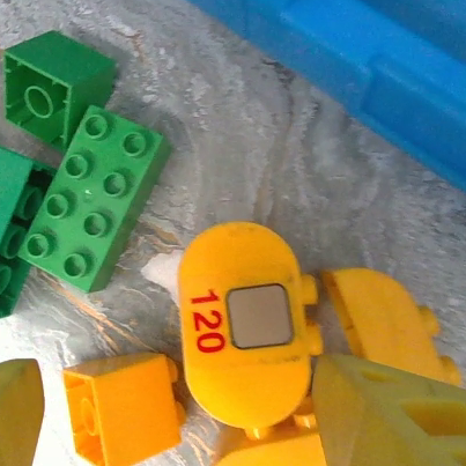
Input: If a waterline drawn on the image rose steadily from its bottom edge, which of the orange-yellow plastic brick @ (127, 415) or the green brick @ (98, 192) would it reach last?
1: the orange-yellow plastic brick 2: the green brick
Output: 2
Input: Moving the blue bin @ (418, 82) away from the photo's centre by pulling: which side is the puller on, left or right?
1: left 2: right
Output: 2
